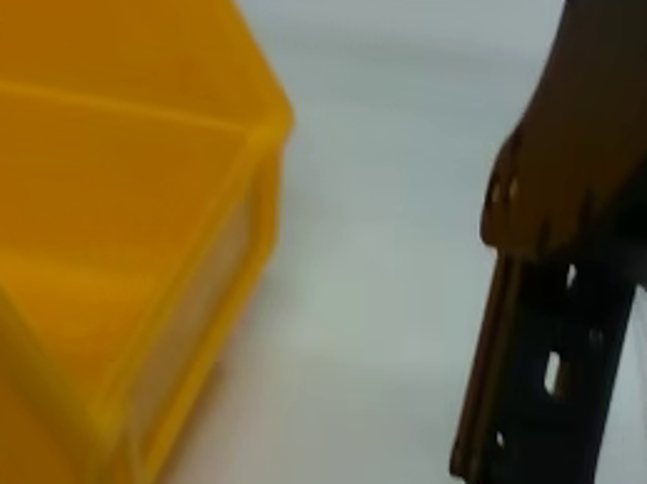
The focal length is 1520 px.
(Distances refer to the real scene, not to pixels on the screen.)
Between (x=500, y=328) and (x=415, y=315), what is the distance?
8.30 inches

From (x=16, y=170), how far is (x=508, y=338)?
0.235 m

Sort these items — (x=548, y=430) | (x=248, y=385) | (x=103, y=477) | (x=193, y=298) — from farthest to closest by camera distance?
1. (x=248, y=385)
2. (x=193, y=298)
3. (x=103, y=477)
4. (x=548, y=430)

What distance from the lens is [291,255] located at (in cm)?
46.5

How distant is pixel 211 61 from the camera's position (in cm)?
40.1

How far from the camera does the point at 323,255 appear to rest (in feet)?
1.526

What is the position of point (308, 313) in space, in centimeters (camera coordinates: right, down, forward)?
(-0.4, 2.1, 44.1)

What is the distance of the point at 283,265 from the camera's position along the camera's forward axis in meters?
0.461

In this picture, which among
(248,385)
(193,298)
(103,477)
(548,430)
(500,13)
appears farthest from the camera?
(500,13)

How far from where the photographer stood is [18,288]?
44.2cm

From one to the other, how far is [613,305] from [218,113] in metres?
0.196

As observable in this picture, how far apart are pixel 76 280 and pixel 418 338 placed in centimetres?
10.1

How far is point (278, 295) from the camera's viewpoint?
0.448 m

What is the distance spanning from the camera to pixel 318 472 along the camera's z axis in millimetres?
388

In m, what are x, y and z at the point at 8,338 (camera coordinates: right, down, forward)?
(-0.062, 0.019, 0.297)

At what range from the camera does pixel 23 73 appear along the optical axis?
41.5cm

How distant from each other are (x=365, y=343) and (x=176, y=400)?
8.6 centimetres

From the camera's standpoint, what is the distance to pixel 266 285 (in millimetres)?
452

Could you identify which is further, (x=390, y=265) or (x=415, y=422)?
(x=390, y=265)

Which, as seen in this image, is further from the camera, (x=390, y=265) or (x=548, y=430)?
(x=390, y=265)

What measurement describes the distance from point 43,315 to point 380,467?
11.0 centimetres

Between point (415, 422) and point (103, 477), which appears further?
point (415, 422)

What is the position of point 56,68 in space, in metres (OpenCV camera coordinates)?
(-0.072, -0.047, 0.412)
